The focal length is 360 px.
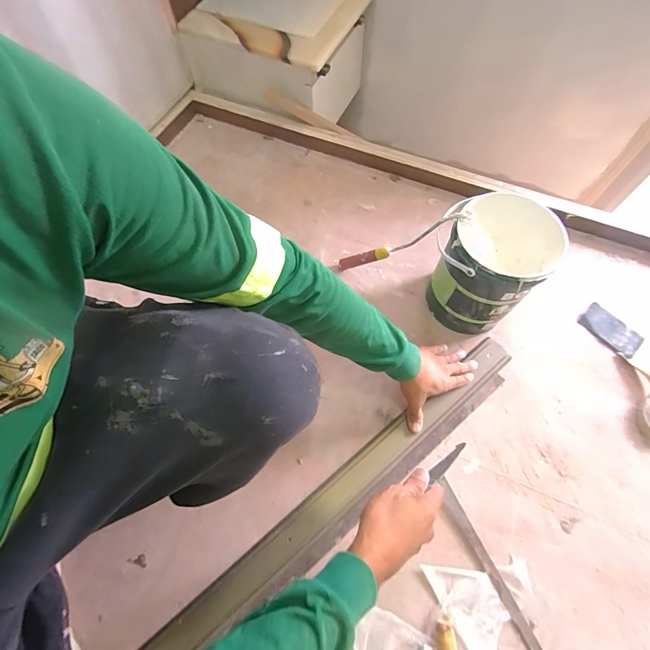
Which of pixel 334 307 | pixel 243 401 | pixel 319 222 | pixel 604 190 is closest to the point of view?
pixel 243 401

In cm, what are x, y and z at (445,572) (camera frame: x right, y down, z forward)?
(18.3, 37.5, 54.9)

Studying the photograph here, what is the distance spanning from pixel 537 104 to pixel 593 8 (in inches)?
9.83

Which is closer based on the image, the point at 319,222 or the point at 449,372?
the point at 449,372

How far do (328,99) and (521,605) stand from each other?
3.563ft

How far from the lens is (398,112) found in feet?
3.972

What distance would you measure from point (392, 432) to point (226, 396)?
0.429 m

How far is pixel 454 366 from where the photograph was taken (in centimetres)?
64.6

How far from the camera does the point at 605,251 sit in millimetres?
788

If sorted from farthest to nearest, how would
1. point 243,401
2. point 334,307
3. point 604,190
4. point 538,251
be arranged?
point 604,190 > point 538,251 > point 334,307 > point 243,401

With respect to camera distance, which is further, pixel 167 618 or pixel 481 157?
pixel 481 157

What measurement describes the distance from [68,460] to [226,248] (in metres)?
0.216

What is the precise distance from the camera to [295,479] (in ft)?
2.004

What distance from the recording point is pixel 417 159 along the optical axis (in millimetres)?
856

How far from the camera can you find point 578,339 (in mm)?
702

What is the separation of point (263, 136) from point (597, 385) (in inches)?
37.67

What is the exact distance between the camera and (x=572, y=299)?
725 millimetres

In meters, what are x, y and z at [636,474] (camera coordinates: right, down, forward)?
(0.518, 0.249, 0.602)

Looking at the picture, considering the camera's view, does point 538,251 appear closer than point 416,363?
No

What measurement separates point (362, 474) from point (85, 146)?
0.581 m

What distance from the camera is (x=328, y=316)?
0.442m

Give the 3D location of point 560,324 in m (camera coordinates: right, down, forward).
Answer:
(0.463, -0.001, 0.710)

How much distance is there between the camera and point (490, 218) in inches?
23.80
